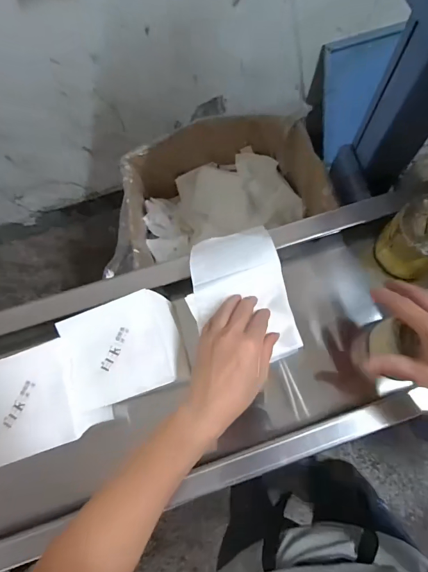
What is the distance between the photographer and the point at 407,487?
126.1 cm

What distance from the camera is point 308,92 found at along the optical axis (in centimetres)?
130.8

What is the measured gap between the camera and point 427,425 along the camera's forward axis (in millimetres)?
1355

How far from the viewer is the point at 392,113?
62.3 cm

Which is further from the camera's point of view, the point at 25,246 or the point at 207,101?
the point at 25,246

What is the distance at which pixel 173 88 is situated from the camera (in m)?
1.194

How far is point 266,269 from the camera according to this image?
0.471 metres

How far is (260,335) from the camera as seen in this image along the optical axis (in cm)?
39.3

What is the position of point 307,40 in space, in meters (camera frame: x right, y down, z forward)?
(0.300, -0.765, 1.143)

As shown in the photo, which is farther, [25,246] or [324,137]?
[25,246]

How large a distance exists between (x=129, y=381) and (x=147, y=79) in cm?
102.4

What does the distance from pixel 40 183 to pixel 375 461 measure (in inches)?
65.90

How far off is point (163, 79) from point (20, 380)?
40.54 inches

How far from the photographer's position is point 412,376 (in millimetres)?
355

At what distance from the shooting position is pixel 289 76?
1.201 m

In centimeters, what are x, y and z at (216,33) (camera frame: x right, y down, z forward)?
(1.3, -72.1, 107.3)

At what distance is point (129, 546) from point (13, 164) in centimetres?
143.9

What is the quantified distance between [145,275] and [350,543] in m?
0.471

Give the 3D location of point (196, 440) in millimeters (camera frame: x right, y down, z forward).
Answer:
(-16, 153, 359)

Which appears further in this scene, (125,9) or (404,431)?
(404,431)

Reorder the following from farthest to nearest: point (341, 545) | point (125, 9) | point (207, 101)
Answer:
point (207, 101)
point (125, 9)
point (341, 545)

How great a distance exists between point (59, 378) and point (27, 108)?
1203mm

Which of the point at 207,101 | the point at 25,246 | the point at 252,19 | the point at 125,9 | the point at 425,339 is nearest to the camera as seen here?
the point at 425,339
